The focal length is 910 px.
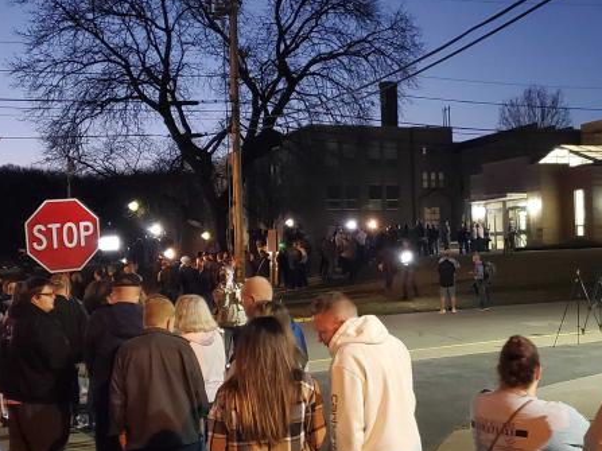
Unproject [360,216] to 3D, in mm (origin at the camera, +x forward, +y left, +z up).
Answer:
(68000, -4440, 701)

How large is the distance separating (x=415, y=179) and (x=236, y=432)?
6616cm

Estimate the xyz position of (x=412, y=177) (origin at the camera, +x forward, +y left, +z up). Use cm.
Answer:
(6945, -856, 372)

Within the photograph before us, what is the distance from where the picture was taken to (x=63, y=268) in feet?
37.5

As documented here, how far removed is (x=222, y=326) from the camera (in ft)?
32.5

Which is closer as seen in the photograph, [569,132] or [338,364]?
[338,364]

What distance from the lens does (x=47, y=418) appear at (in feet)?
24.3

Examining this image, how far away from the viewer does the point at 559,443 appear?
389 cm

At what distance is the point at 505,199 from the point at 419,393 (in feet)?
118

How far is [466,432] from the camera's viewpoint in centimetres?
969

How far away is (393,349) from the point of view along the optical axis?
471cm

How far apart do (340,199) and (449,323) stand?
1790 inches

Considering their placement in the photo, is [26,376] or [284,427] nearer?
[284,427]

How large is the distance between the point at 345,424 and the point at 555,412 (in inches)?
43.4

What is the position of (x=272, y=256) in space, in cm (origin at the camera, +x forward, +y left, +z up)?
(3006, 89, -101)

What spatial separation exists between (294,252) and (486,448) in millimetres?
31166

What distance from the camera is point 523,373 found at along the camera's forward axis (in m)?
4.02

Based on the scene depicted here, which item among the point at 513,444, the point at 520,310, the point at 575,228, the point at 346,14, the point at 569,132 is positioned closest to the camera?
the point at 513,444

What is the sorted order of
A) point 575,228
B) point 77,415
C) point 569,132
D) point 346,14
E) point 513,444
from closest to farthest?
point 513,444, point 77,415, point 346,14, point 575,228, point 569,132

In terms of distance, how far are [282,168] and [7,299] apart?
40865mm

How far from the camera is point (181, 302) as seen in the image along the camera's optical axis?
22.9ft

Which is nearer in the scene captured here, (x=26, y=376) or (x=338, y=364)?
(x=338, y=364)

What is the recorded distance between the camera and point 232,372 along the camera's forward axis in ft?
14.6
